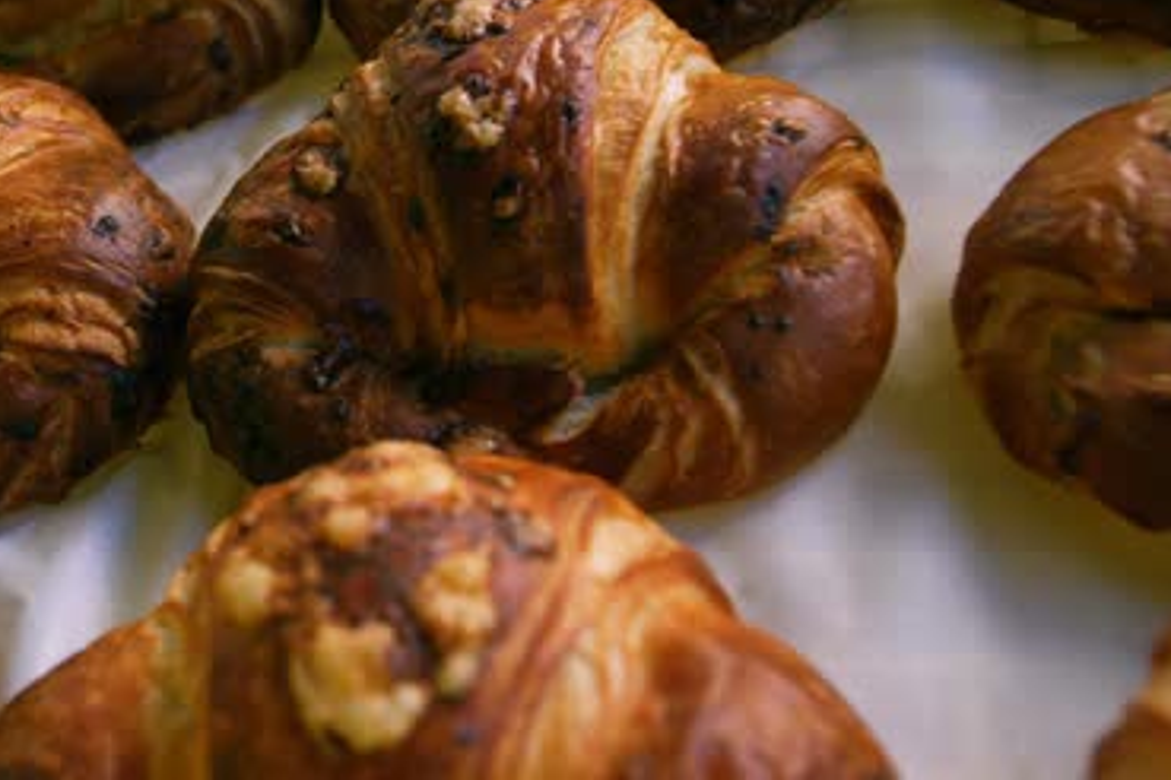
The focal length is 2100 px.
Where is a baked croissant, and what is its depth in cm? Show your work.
Pixel: (550, 255)
Edge pixels: (195, 267), (899, 242)
Size in the image = √((899 - 195)² + (267 - 242)²) = 704 px
Real size ≈ 12.5 cm
Depth = focal length · real size / size in the image = 2100 · 12.5 / 704 = 37.3 cm
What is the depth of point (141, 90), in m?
0.483
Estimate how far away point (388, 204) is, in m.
0.379
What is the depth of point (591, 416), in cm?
37.0
